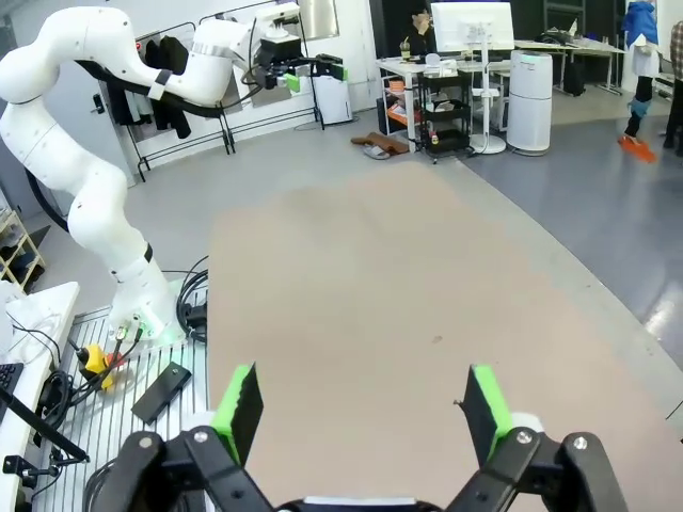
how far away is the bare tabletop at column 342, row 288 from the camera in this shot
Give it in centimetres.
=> 67.2 cm.
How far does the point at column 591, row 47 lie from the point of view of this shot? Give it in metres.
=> 3.818 m.
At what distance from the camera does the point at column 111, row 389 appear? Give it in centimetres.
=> 72.8 cm.
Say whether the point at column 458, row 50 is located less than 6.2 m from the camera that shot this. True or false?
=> True.
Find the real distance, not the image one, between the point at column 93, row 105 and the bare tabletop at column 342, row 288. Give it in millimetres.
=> 3668 mm.
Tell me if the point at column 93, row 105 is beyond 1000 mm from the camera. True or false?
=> True.
